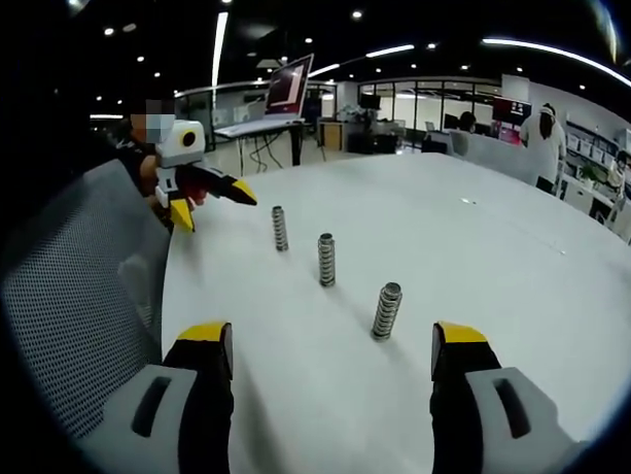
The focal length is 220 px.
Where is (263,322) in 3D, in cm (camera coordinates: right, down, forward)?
(-4.9, 7.9, 18.7)

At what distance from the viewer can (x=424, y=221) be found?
0.345 m

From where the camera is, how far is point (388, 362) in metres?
0.143

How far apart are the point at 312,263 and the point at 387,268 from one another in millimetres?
90

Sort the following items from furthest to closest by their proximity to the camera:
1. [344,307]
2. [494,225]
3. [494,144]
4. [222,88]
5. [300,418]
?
[222,88] > [494,144] > [494,225] > [344,307] > [300,418]

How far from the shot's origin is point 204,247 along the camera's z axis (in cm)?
30.3

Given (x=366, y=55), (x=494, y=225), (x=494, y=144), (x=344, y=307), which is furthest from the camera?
(x=366, y=55)

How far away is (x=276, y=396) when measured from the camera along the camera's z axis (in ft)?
0.410

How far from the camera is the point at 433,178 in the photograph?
1.884 feet

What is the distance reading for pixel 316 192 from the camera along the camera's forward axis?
0.481 meters

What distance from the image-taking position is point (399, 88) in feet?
14.585

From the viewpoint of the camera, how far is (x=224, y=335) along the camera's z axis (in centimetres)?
7.5

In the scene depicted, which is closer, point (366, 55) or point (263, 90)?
point (366, 55)

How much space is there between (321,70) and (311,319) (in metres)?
6.580

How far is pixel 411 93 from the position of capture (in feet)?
14.262

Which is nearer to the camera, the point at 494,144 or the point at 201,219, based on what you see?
the point at 201,219

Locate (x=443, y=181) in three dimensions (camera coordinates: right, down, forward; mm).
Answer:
(374, -161, 548)

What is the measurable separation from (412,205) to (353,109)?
5.142 metres

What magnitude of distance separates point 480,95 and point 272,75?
5258mm

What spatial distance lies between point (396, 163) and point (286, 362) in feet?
2.517

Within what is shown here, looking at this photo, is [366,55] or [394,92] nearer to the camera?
[366,55]

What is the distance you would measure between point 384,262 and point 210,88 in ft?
21.035

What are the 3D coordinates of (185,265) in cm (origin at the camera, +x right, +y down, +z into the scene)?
(-18.3, 4.0, 26.7)
